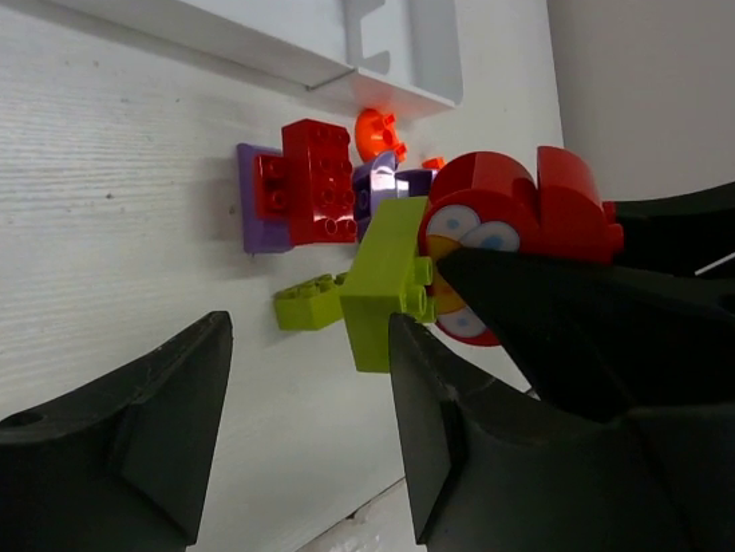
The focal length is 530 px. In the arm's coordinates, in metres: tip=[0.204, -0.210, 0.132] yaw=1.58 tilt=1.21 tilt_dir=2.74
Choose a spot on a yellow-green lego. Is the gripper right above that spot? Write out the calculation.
Yellow-green lego: pixel (390, 278)
Going straight down, the gripper lands at: (115, 331)
Error right in the picture ≈ 0.022 m
Error up in the picture ≈ 0.014 m
Picture right, in the arm's axes = (cos(yaw), sin(yaw)) = (cos(1.58), sin(1.58)) = (-0.009, 1.000)
Picture up, in the arm's axes = (-sin(yaw), cos(yaw)) = (-1.000, -0.009)
Move = error right × picture right + error up × picture up = 0.022 × (-0.009, 1.000) + 0.014 × (-1.000, -0.009) = (-0.014, 0.022) m
New position = tip + move = (0.204, -0.210) + (-0.014, 0.022) = (0.190, -0.188) m
Length of the move = √((-0.014)² + 0.022²) = 0.026 m
Lined up (within 0.02 m)? 0.026 ≥ 0.02, so no
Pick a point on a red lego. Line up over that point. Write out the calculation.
Red lego: pixel (321, 197)
Going straight down, the gripper lands at: (115, 331)
Error right in the picture ≈ 0.074 m
Error up in the picture ≈ 0.066 m
Picture right, in the arm's axes = (cos(yaw), sin(yaw)) = (cos(1.58), sin(1.58)) = (-0.009, 1.000)
Picture up, in the arm's axes = (-sin(yaw), cos(yaw)) = (-1.000, -0.009)
Move = error right × picture right + error up × picture up = 0.074 × (-0.009, 1.000) + 0.066 × (-1.000, -0.009) = (-0.067, 0.073) m
New position = tip + move = (0.204, -0.210) + (-0.067, 0.073) = (0.137, -0.137) m
Length of the move = √((-0.067)² + 0.073²) = 0.099 m
Lined up to begin with (within 0.02 m)? 0.099 ≥ 0.02, so no
